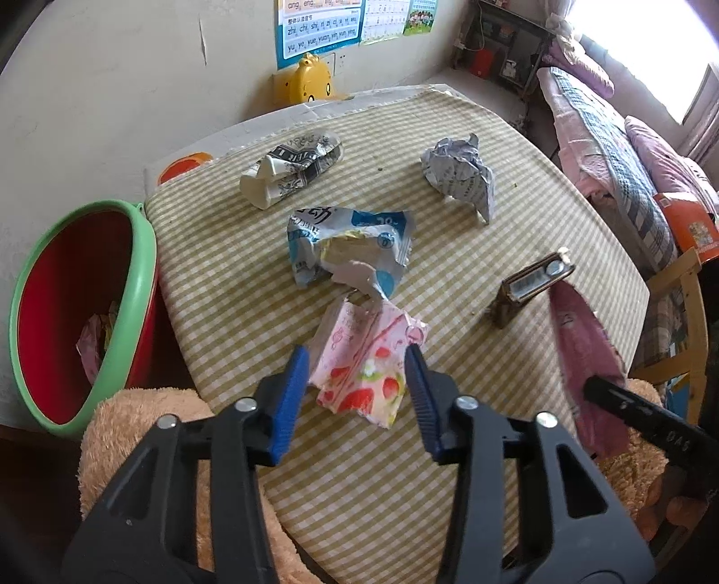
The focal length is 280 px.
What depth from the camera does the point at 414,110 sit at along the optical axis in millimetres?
339

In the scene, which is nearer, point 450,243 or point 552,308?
point 552,308

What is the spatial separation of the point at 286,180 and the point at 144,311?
157 millimetres

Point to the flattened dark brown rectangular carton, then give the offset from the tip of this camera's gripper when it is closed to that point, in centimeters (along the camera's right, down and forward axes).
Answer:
(533, 288), offset (12.1, -3.1, 3.3)

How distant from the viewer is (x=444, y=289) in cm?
21.5

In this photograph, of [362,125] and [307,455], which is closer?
[307,455]

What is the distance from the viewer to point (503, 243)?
0.246 meters

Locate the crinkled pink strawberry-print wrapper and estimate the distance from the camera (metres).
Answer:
[360,364], 0.146 metres

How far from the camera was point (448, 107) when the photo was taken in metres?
0.355

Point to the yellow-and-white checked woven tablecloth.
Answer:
(517,315)

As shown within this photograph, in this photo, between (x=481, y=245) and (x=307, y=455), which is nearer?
(x=307, y=455)

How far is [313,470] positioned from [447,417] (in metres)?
0.121

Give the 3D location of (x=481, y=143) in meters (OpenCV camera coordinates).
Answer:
(0.173, -0.196, 0.326)

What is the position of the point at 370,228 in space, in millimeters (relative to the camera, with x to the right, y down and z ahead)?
(9, -38, 191)

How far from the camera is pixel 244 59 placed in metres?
0.398

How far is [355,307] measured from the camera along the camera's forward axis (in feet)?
0.560

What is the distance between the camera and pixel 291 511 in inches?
5.10

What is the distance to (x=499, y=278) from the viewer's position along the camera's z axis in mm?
227

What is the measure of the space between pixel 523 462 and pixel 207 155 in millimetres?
361

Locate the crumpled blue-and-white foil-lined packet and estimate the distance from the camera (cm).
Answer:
[348,249], 18.6 cm

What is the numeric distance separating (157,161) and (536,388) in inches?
18.53

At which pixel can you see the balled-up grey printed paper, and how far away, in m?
(461, 173), 0.222 m
